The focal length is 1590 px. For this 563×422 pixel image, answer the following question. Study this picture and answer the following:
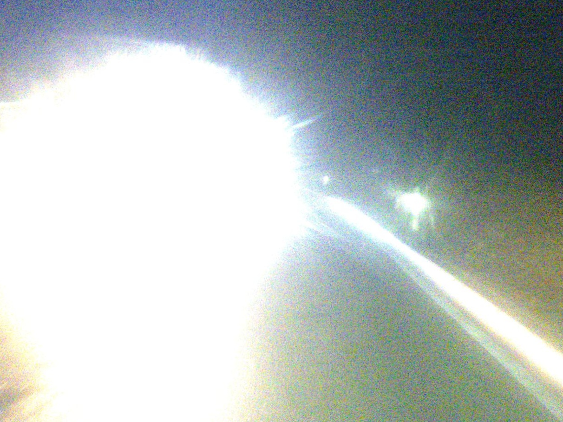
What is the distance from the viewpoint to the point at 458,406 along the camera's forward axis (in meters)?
10.1

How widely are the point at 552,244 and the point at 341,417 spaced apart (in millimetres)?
13013

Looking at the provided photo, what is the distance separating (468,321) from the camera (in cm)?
1556

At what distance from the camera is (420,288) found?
19.5 m

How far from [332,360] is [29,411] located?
3242 millimetres

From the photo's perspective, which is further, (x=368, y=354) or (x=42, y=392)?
(x=368, y=354)

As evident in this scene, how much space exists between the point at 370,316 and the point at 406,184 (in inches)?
701

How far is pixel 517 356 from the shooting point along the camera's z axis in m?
12.7

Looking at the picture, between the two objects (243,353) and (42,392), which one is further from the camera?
(243,353)

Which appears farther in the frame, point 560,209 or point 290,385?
point 560,209

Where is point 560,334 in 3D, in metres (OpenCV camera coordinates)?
(2.24, 0.98, 12.71)

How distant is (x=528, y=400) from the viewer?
1027 centimetres

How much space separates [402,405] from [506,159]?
3227 centimetres

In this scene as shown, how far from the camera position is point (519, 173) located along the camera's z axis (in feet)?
118

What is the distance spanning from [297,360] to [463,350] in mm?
1721

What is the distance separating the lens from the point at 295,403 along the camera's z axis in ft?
33.4

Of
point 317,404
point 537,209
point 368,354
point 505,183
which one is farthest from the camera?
point 505,183

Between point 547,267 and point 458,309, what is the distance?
4.57 metres

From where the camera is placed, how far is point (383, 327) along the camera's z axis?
1472 cm

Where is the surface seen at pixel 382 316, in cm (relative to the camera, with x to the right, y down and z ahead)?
(99, 103, 1566)

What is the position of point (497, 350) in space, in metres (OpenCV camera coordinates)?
(1.78, 1.14, 13.07)

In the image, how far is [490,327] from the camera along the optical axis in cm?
1484

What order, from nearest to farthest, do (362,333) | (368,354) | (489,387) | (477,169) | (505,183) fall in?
(489,387)
(368,354)
(362,333)
(505,183)
(477,169)
